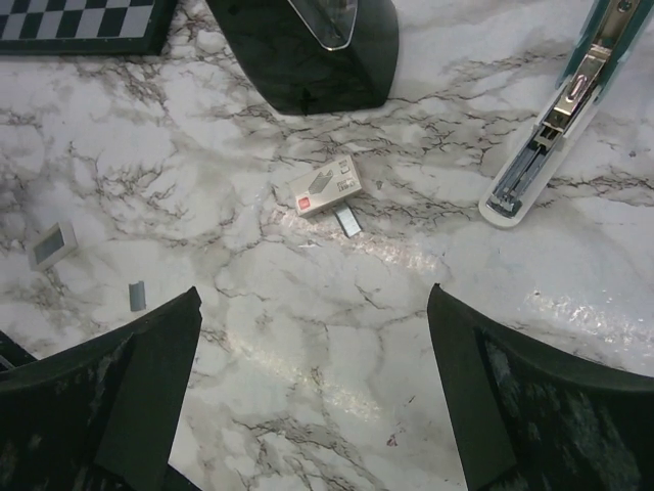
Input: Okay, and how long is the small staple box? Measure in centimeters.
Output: Approx. 5.4 centimetres
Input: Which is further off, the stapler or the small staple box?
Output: The small staple box
